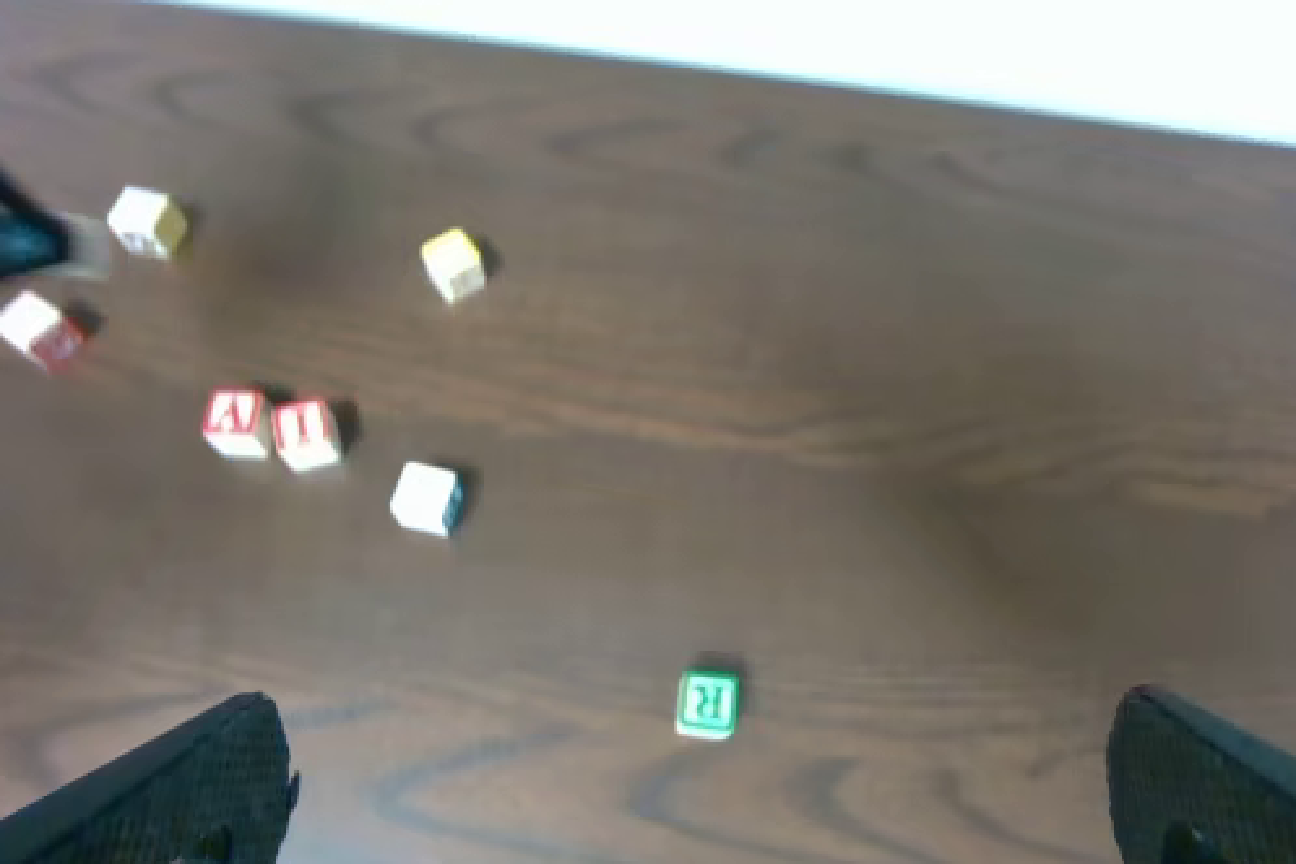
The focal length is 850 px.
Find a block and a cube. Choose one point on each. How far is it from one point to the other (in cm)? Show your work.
Block: pixel (428, 495), depth ~ 49.2 cm
Cube: pixel (238, 409), depth ~ 50.4 cm
Offset in the image plane ~ 12.9 cm
Depth offset = 50.4 - 49.2 = 1.2 cm
Straight-line distance = sqrt(offset in the image plane**2 + depth offset**2) = sqrt(12.9**2 + 1.2**2) = 13.0 cm
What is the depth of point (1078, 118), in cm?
70.2
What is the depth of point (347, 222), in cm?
60.3
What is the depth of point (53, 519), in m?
0.499
